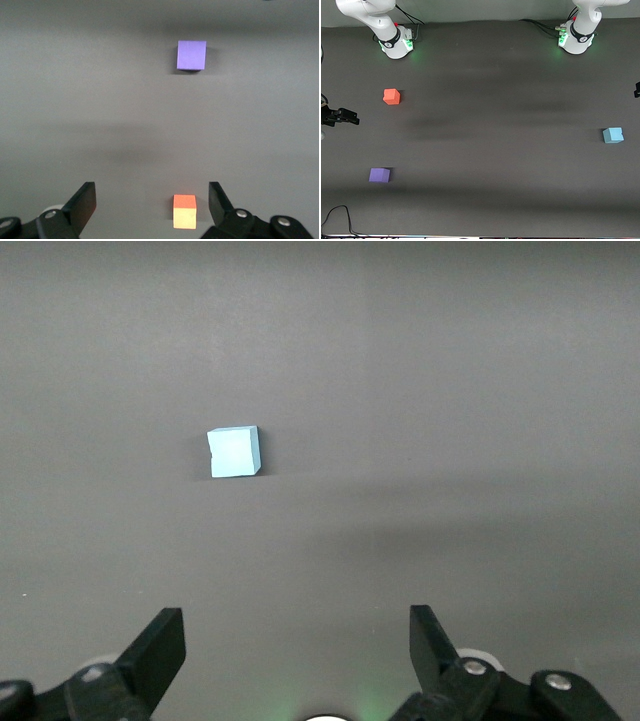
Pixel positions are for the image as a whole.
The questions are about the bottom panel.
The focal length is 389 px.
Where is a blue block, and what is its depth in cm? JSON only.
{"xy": [235, 451], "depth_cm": 51.3}
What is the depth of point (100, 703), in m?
0.092
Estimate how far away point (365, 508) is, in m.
0.600
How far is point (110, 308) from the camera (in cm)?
52.6
